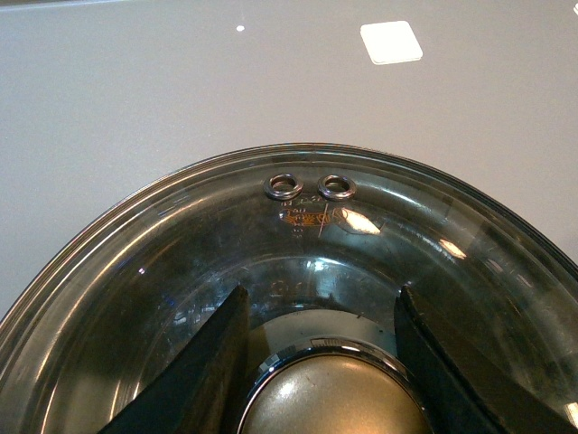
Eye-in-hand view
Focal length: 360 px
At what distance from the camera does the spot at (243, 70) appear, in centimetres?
39.5 centimetres
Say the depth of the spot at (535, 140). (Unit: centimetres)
36.3 centimetres
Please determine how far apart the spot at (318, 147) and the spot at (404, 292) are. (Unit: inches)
4.3 inches
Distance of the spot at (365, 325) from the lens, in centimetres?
9.1 centimetres
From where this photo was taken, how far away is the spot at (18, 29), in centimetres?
41.8 centimetres
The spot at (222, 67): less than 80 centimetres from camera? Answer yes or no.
yes
